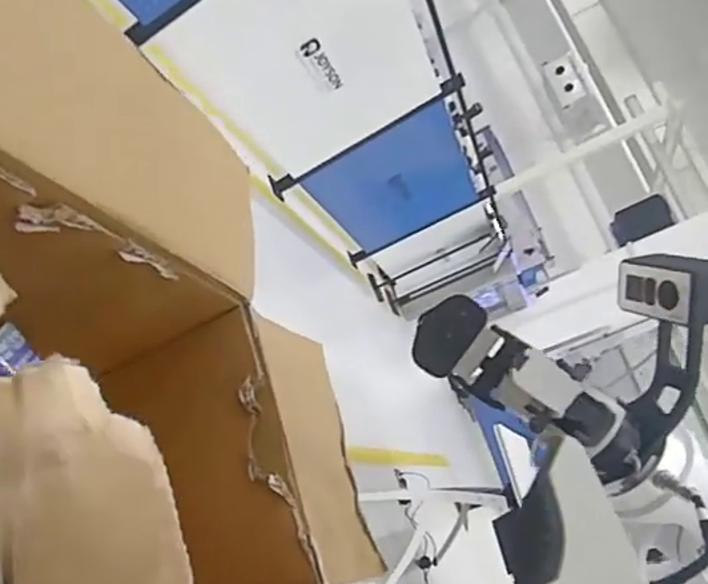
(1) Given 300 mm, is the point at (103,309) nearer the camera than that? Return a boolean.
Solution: False
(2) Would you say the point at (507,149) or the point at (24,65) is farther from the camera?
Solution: The point at (507,149).
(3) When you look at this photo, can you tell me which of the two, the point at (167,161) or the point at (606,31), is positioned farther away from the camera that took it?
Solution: The point at (606,31).
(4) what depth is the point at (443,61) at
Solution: 3417 mm.
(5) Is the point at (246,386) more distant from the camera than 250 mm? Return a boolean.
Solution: True
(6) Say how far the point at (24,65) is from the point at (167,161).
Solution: 126 mm.
